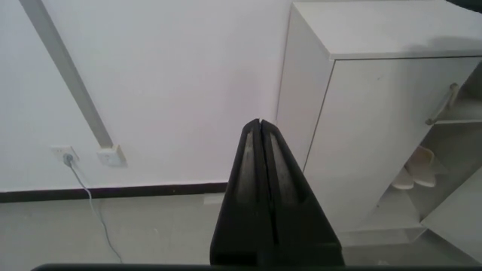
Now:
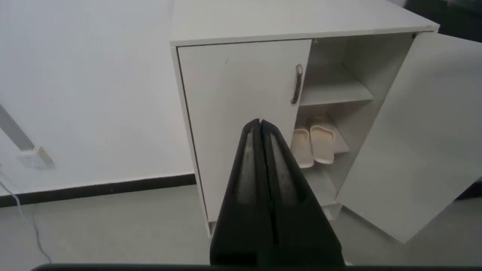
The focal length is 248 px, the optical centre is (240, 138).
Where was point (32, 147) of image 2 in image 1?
[111, 146]
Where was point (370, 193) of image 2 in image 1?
[472, 223]
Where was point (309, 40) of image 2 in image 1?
[479, 58]
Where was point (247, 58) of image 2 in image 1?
[403, 75]
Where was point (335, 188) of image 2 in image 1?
[417, 210]
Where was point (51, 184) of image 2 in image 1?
[119, 181]
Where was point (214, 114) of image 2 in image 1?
[342, 131]
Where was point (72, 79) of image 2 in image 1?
[165, 81]
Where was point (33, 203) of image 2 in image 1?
[101, 198]
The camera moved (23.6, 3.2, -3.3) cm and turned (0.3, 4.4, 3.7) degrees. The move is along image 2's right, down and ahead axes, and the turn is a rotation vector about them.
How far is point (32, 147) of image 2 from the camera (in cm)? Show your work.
Match in image 1: (111, 146)
Lens distortion: small
Corrected for the turn = (111, 146) rotated by (-0.3, -4.4, -3.7) degrees = (87, 157)
Parallax in x = 87 - 32 = 55 px
Pixels from centre = 87 - 240 = -153 px
Depth = (focal length * move right - pixels from centre * move ahead) / parallax = (248 * 23.6 - (-153) * (-3.3)) / 55 = (5852.8 - 504.9) / 55 = 5347.9 / 55 = 97.2 cm
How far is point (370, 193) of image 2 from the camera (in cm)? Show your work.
Match in image 1: (472, 223)
Lens distortion: small
Corrected for the turn = (472, 223) rotated by (-0.3, -4.4, -3.7) degrees = (444, 205)
Parallax in x = 444 - 370 = 74 px
Pixels from centre = 444 - 240 = 204 px
Depth = (focal length * move right - pixels from centre * move ahead) / parallax = (248 * 23.6 - 204 * (-3.3)) / 74 = (5852.8 - (-673.2)) / 74 = 6526 / 74 = 88.2 cm
